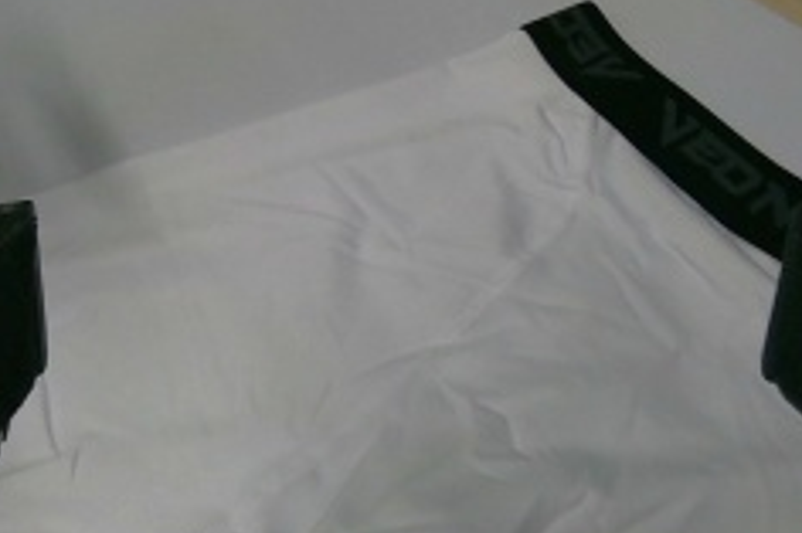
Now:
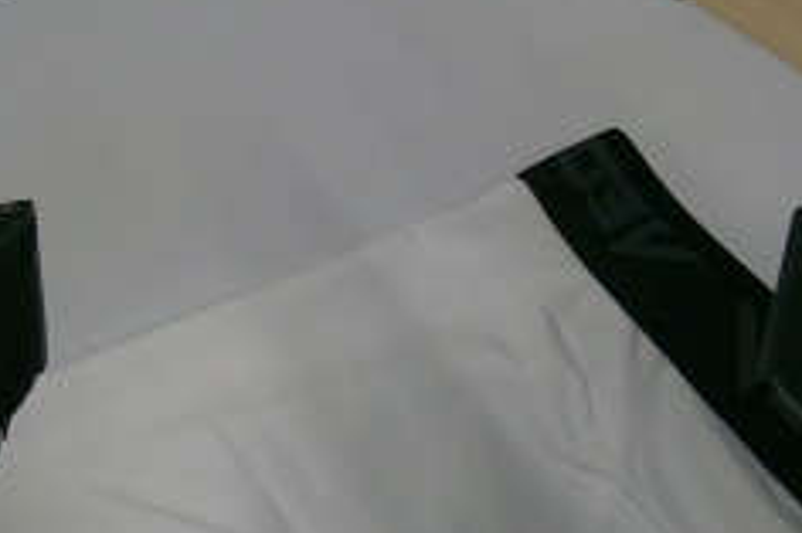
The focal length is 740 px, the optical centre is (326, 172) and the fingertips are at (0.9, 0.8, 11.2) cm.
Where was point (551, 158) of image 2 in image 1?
[544, 18]
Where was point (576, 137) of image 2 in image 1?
[561, 6]
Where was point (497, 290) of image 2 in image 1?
[503, 94]
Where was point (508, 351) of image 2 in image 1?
[511, 126]
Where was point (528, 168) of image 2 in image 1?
[528, 23]
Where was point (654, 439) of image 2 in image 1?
[607, 170]
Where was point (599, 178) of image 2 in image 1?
[575, 30]
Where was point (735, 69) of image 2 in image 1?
out of view
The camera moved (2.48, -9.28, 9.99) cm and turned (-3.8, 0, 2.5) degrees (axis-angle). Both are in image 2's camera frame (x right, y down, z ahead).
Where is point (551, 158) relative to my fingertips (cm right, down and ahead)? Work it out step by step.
Same point in image 1: (544, 18)
Lens distortion: small
Without the rotation = (544, 18) rotated by (3.8, 0, -2.5) degrees = (540, -44)
Parallax in y = -44 - 158 = -202 px
Pixels from centre = -44 - 172 = -216 px
Depth = (focal length * move down - pixels from centre * move ahead) / parallax = (740 * (-9.28) - (-216) * 9.99) / (-202) = (-6867.2 - (-2157.84)) / (-202) = -4709.36 / (-202) = 23.3 cm
Right of the camera = (x - centre x) * depth / focal length = (551 - 326) * 23.3 / 740 = 7.1 cm
Down from the camera = (y - centre y) * depth / focal length = (158 - 172) * 23.3 / 740 = -0.4 cm
From the fingertips = (right, down, depth) - fingertips = (7.1, -0.4, 23.3) - (0.9, 0.8, 11.2) = (6.2, -1.2, 12.1) cm
Between the fingers? no
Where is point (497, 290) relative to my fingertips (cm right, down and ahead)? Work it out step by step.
Same point in image 1: (503, 94)
Lens distortion: small
Without the rotation = (503, 94) rotated by (3.8, 0, -2.5) degrees = (500, 36)
Parallax in y = 36 - 290 = -254 px
Pixels from centre = 36 - 172 = -136 px
Depth = (focal length * move down - pixels from centre * move ahead) / parallax = (740 * (-9.28) - (-136) * 9.99) / (-254) = (-6867.2 - (-1358.64)) / (-254) = -5508.56 / (-254) = 21.7 cm
Right of the camera = (x - centre x) * depth / focal length = (497 - 326) * 21.7 / 740 = 5.0 cm
Down from the camera = (y - centre y) * depth / focal length = (290 - 172) * 21.7 / 740 = 3.5 cm
From the fingertips = (right, down, depth) - fingertips = (5.0, 3.5, 21.7) - (0.9, 0.8, 11.2) = (4.1, 2.7, 10.5) cm
Between the fingers? no
